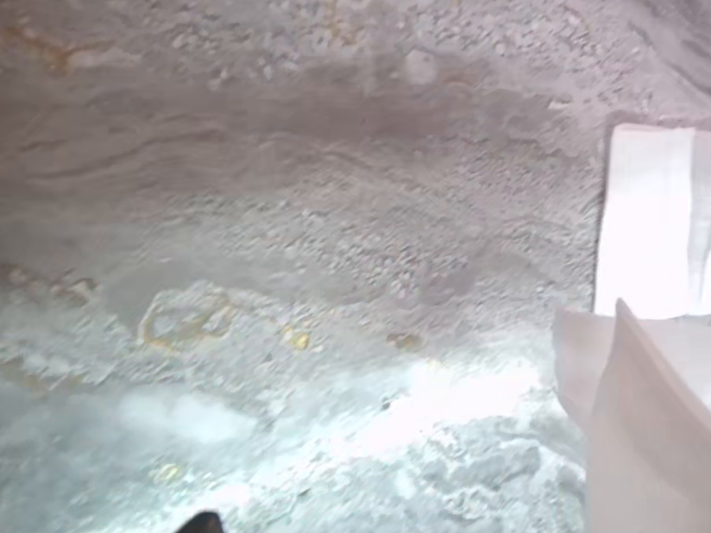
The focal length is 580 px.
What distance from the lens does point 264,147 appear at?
0.568 ft

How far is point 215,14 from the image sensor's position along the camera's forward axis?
164 millimetres

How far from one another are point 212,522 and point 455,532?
13.1cm

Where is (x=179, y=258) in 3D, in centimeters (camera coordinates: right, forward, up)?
(-4.4, 17.3, 0.3)

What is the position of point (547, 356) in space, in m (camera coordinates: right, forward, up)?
(0.071, 0.210, -0.032)

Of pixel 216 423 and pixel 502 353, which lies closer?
pixel 216 423

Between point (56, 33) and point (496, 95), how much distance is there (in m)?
0.118

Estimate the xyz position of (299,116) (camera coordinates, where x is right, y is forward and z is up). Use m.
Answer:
(-0.014, 0.174, 0.041)

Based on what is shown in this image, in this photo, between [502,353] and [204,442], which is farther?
[502,353]

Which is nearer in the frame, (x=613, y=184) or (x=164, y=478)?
(x=164, y=478)

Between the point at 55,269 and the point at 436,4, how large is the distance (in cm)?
12.2

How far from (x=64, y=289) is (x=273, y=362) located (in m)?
0.053

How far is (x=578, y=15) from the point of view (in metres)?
0.190

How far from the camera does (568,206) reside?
202mm

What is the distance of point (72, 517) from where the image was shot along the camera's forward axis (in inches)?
7.05

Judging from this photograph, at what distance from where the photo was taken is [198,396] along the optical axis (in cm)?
18.1

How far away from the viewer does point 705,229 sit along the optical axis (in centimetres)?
22.1

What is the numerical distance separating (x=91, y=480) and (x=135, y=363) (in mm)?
29

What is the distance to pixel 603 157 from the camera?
20.2 cm

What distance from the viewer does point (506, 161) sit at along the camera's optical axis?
0.631 ft

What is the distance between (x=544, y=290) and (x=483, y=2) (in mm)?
97
